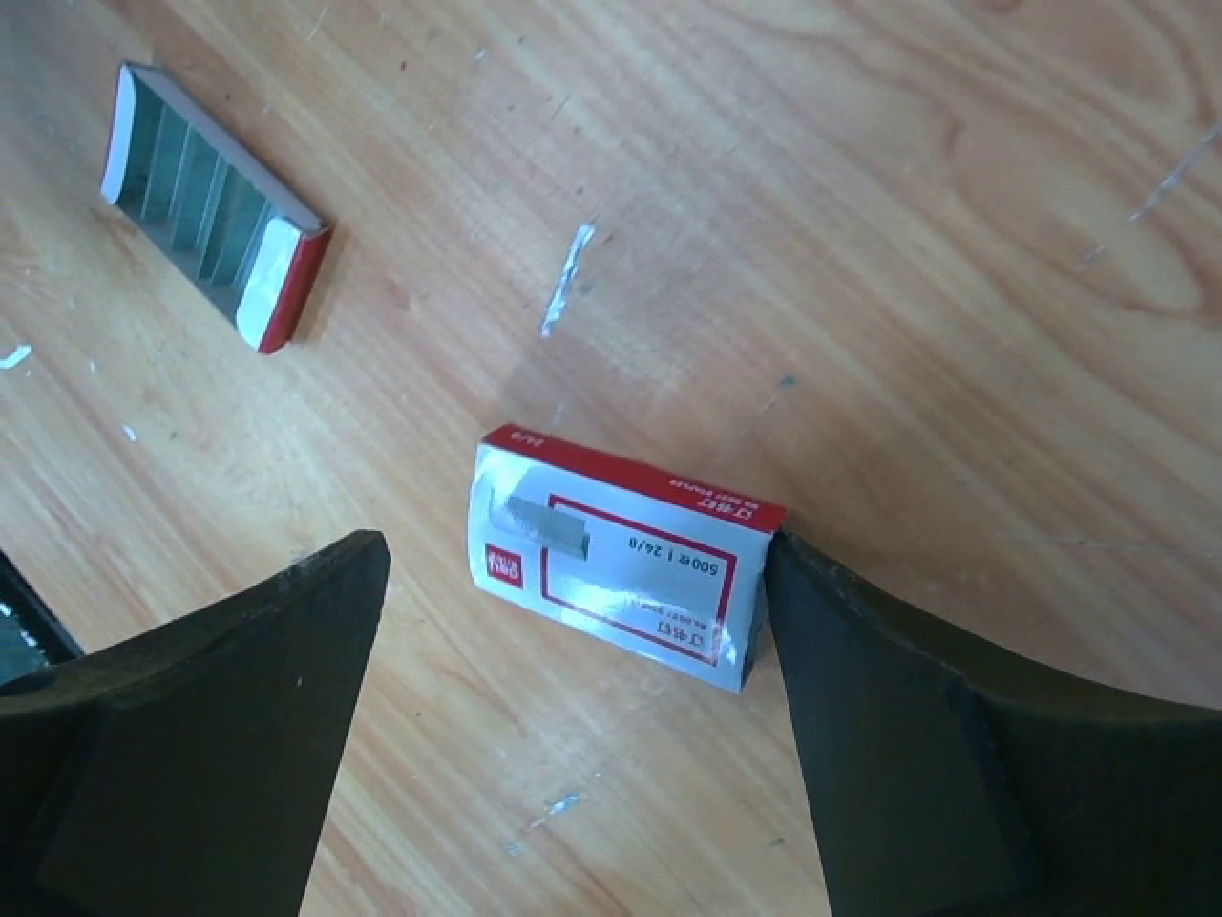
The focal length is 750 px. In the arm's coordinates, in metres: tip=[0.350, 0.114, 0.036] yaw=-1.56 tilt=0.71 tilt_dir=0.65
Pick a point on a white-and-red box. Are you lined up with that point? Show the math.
White-and-red box: at (638, 554)
Spot straight below the gripper: (589, 538)
Offset right in the picture ≈ 0.012 m
Offset up in the picture ≈ -0.001 m
Picture right, in the arm's axes = (cos(yaw), sin(yaw)) = (cos(-1.56), sin(-1.56)) = (0.011, -1.000)
Picture up, in the arm's axes = (-sin(yaw), cos(yaw)) = (1.000, 0.011)
Move = offset right × picture right + offset up × picture up = 0.012 × (0.011, -1.000) + (-0.001) × (1.000, 0.011) = (-0.001, -0.012) m
Goal = tip + move = (0.350, 0.114) + (-0.001, -0.012) = (0.349, 0.102) m
Distance to move = √((-0.001)² + (-0.012)²) = 0.012 m
Lined up (within 0.02 m)? 0.012 < 0.02, so yes
